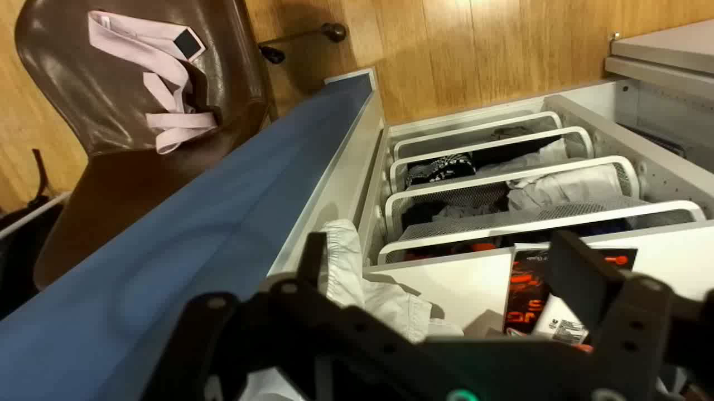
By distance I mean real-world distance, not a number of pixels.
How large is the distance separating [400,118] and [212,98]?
568 millimetres

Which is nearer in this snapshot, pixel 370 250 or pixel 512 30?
pixel 370 250

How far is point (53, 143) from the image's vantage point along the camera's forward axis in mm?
1567

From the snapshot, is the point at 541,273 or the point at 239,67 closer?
the point at 541,273

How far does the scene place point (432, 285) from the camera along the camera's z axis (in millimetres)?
544

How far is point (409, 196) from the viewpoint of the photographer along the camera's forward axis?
2.469ft

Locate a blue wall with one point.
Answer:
(222,223)

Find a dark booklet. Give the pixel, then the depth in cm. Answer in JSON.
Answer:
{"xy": [526, 289], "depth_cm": 52.7}

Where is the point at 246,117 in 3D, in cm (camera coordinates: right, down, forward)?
(-30.5, -23.0, 110.4)

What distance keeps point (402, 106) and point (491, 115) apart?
27.0 cm

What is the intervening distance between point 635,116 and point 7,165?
2.211 meters

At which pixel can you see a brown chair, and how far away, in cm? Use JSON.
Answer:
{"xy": [66, 73], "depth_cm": 101.9}

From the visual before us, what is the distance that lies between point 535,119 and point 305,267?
107.3 cm

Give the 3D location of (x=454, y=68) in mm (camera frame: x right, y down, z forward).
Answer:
(284, -399, 1219)

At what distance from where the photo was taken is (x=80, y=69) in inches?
39.88

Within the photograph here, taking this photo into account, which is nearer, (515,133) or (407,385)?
(407,385)

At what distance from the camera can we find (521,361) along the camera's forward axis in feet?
0.295

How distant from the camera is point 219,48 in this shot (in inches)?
39.45

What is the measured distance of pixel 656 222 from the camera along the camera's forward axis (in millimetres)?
514

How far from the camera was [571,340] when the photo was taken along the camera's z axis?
526 millimetres
